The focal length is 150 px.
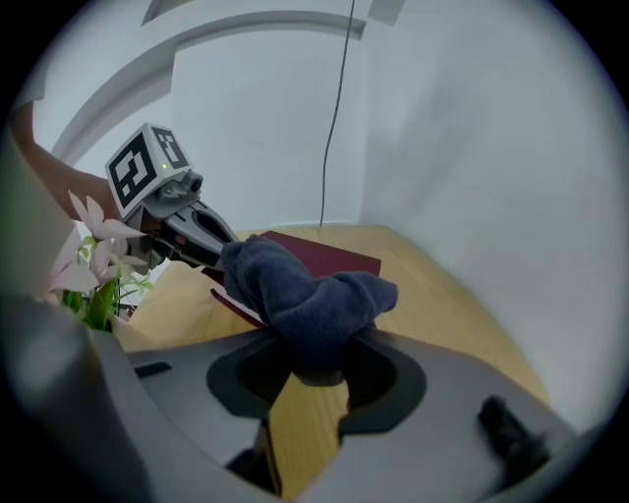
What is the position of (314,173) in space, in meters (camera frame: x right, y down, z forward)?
(-0.006, -0.277, 0.491)

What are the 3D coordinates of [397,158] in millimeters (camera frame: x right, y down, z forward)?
(265, -300, 399)

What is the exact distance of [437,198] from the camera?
29.1cm

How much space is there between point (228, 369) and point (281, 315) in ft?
0.131

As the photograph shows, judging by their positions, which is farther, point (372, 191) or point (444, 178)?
point (372, 191)

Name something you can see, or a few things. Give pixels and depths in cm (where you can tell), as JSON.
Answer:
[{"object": "cloth", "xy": [305, 296], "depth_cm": 8.5}, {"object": "book", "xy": [323, 255]}]

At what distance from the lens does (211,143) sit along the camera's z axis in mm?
372

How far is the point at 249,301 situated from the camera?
10.7 centimetres

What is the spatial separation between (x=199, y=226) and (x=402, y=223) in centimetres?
49.7

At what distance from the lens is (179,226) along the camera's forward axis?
4.52 inches

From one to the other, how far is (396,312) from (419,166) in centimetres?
38.9

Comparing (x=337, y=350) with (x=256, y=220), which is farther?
(x=256, y=220)

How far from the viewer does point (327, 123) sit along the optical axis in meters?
0.405

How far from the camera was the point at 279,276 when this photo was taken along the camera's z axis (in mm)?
91

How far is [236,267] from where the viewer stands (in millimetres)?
102

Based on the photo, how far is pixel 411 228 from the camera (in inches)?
15.38

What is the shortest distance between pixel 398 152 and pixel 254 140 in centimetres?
46.9
